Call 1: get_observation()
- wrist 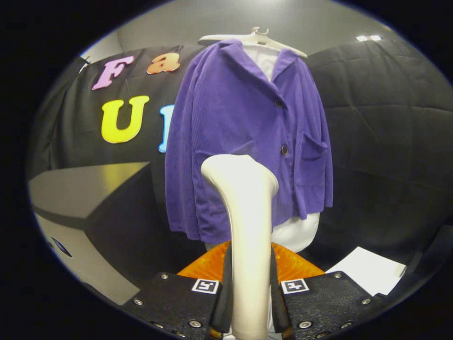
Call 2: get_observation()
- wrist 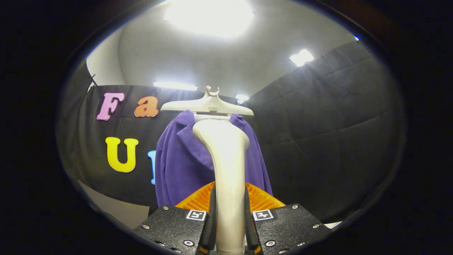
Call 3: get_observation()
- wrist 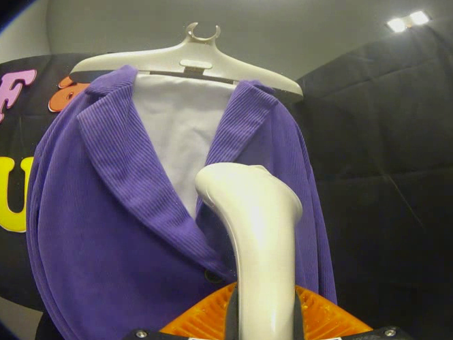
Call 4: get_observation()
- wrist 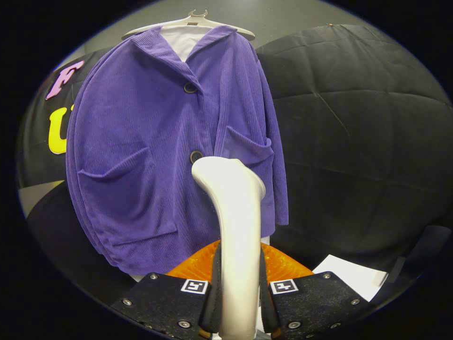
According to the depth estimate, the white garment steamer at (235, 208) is 0.12 m from the camera.
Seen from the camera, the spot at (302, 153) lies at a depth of 0.62 m.
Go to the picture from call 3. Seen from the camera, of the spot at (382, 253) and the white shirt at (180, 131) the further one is the spot at (382, 253).
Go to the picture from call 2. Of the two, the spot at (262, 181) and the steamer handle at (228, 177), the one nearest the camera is the steamer handle at (228, 177).
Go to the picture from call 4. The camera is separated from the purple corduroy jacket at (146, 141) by 0.19 m.
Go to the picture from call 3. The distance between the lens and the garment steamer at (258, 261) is 0.11 m.
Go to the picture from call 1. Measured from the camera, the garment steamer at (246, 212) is 0.12 m away.
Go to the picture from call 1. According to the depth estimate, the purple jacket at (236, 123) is 0.30 m from the camera.
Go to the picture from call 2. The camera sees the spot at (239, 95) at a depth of 3.52 m.
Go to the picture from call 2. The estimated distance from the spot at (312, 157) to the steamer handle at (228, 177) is 0.67 m.
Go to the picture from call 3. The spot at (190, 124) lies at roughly 0.25 m from the camera.
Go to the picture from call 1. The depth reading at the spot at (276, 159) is 0.30 m.
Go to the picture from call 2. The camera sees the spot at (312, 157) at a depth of 0.55 m.
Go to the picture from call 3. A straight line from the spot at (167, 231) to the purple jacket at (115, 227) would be 0.06 m long.
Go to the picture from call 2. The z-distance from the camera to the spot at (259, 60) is 1.91 m.
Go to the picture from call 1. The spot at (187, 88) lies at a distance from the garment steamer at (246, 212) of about 0.33 m.
